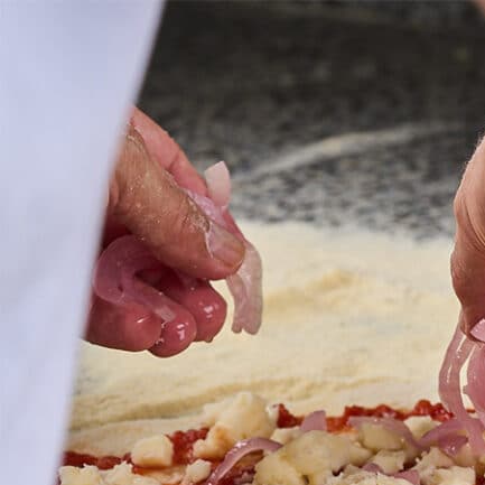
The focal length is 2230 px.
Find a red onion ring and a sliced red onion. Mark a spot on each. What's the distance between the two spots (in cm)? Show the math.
Red onion ring: at (238, 457), depth: about 91.1 cm
Sliced red onion: at (251, 262), depth: about 94.7 cm
Difference across the image: about 8.2 cm
Depth difference = 94.7 - 91.1 = 3.6 cm
Total distance = sqrt(difference across the image^2 + depth difference^2) = sqrt(8.2^2 + 3.6^2) = 9.0 cm
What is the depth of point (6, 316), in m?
0.656
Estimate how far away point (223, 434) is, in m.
0.929
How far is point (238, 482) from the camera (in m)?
0.909
